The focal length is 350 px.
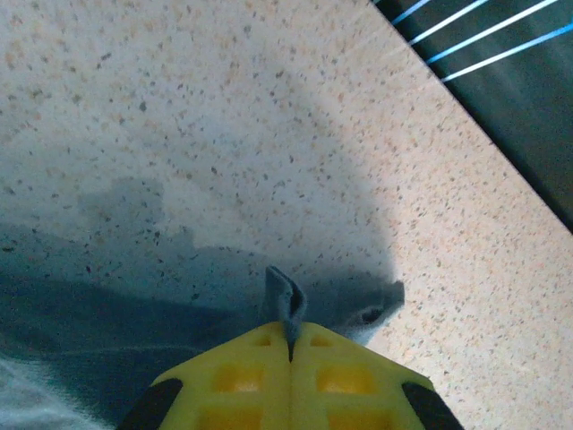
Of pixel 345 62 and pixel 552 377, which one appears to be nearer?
pixel 345 62

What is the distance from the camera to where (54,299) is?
0.152 m

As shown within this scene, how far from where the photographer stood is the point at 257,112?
0.618 feet

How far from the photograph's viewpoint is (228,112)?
18.2cm

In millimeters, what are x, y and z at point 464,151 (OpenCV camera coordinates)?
(130, -46, 252)

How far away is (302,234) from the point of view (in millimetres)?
201

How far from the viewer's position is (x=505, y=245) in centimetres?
27.4

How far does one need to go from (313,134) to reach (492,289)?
19.1 cm

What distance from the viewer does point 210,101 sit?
17.8 cm

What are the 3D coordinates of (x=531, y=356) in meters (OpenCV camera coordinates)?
(0.208, 0.120, 0.292)

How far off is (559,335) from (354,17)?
12.57 inches

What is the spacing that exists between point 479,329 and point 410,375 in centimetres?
24.4

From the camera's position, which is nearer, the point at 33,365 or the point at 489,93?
the point at 33,365

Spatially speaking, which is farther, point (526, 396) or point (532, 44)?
point (526, 396)

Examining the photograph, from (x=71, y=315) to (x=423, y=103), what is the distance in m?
0.239

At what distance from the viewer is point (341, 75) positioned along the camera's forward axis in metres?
0.209

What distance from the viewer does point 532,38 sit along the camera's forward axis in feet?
0.622
